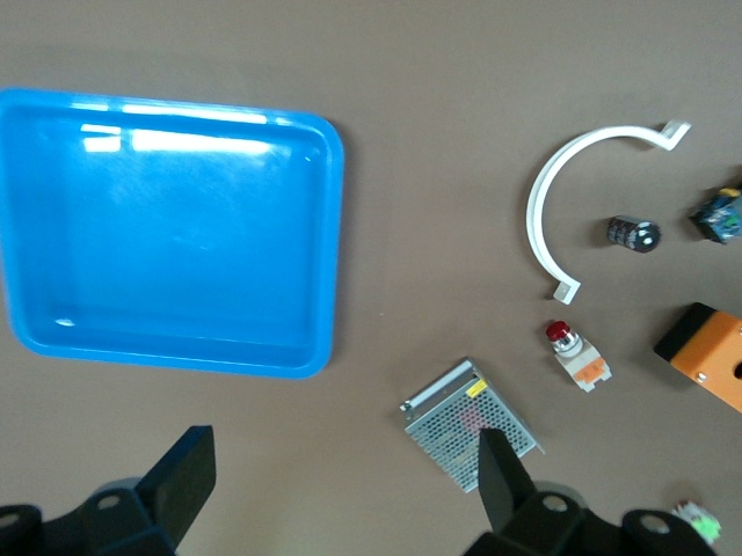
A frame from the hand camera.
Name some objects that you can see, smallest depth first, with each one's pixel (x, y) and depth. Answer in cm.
- white curved plastic part: [670, 136]; 41.3 cm
- orange and black box: [705, 344]; 44.4 cm
- blue plastic tray: [135, 231]; 46.0 cm
- metal power supply: [446, 418]; 47.8 cm

